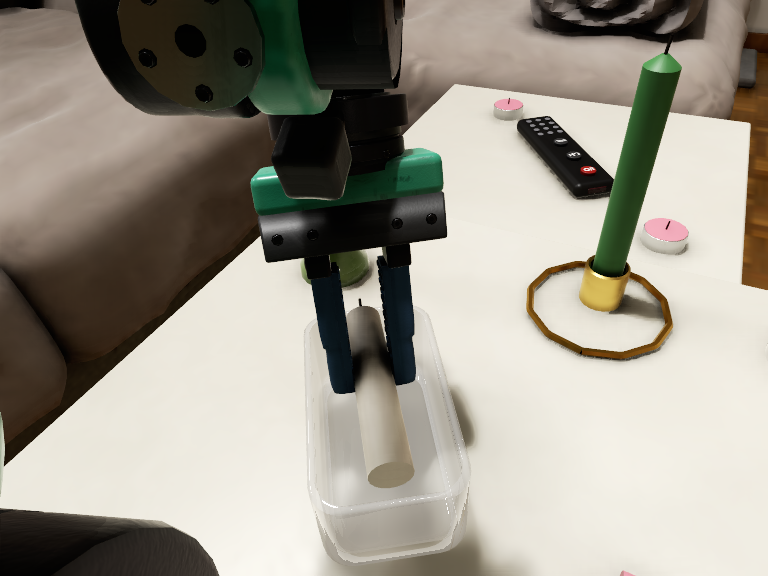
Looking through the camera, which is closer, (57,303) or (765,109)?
(57,303)

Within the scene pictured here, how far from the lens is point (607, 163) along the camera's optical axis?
0.63 m

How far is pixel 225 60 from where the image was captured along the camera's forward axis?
0.12 m

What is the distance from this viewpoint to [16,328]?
0.56m

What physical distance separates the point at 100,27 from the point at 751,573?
1.043 ft

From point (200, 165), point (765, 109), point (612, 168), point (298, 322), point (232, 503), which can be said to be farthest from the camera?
point (765, 109)

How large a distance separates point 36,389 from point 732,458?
0.63 meters

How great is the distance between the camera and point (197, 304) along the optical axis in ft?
1.34

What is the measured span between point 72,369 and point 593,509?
26.78 inches

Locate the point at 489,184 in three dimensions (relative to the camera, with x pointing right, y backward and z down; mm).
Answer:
(115, -607, -113)

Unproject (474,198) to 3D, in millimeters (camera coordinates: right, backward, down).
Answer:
(96, -587, -95)

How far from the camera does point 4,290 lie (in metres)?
0.55

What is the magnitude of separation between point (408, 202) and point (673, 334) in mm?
230

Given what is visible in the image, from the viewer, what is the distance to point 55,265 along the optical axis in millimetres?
584

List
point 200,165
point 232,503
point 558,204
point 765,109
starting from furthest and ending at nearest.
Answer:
point 765,109, point 200,165, point 558,204, point 232,503

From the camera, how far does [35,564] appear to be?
0.126 ft

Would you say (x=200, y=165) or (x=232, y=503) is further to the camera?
(x=200, y=165)

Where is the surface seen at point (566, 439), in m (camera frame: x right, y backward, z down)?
(0.101, -0.306, 0.083)

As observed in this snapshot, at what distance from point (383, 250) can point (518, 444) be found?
0.450 ft

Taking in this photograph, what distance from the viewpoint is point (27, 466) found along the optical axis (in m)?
0.31

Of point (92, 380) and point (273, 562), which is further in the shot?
point (92, 380)

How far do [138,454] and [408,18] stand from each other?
3.069ft

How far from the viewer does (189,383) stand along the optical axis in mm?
351
